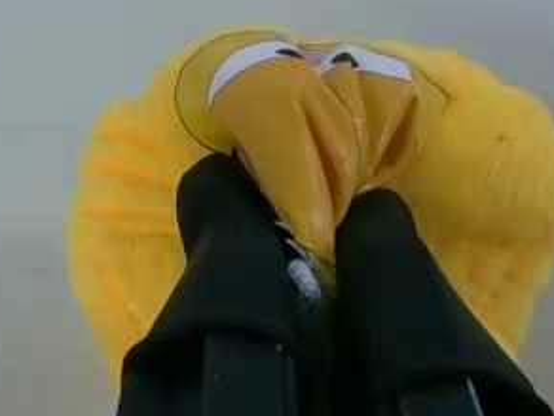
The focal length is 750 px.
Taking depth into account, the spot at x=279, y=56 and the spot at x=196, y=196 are 3 cm apart.
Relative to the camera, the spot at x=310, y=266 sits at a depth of 8 cm.
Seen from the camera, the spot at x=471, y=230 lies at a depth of 12 cm.
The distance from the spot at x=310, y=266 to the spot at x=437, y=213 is 4 cm.
